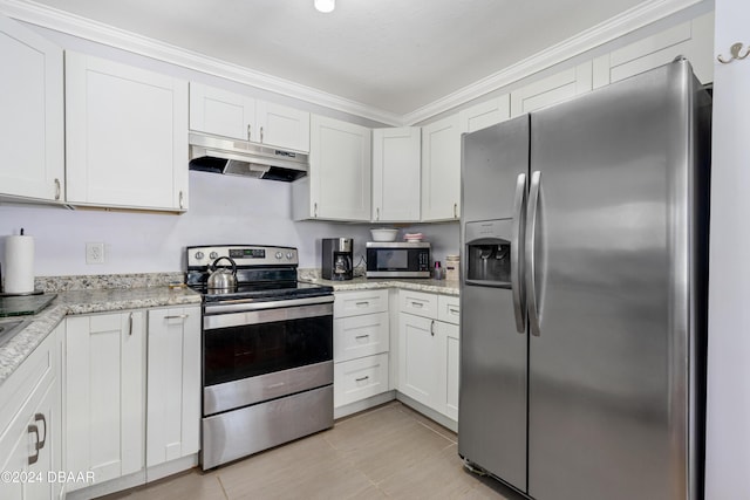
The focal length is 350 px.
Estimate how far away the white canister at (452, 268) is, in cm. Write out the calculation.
Edges: (453, 255), (452, 281)
Real span ~ 21.1 cm
Span in pixels = sqrt((453 - 452)**2 + (281 - 255)**2) = 26 px
Distance from the camera = focal length * real span / span in pixels = 350 * 21.1 / 26 = 284.0 cm
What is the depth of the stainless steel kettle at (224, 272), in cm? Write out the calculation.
Edges: (222, 256), (222, 292)
Real span ~ 22.7 cm
Span in pixels = 292 - 256 = 36 px
Distance from the camera = focal length * real span / span in pixels = 350 * 22.7 / 36 = 220.7 cm
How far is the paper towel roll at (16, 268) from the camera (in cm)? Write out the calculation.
Edges: (18, 233), (18, 294)
Real span ~ 30.0 cm
Span in pixels = 294 - 233 = 61 px
Distance from the camera = focal length * real span / span in pixels = 350 * 30.0 / 61 = 172.1 cm
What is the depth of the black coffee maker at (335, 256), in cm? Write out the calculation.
Edges: (337, 237), (337, 280)
Real span ~ 33.0 cm
Span in pixels = 280 - 237 = 43 px
Distance from the camera = focal length * real span / span in pixels = 350 * 33.0 / 43 = 268.6 cm
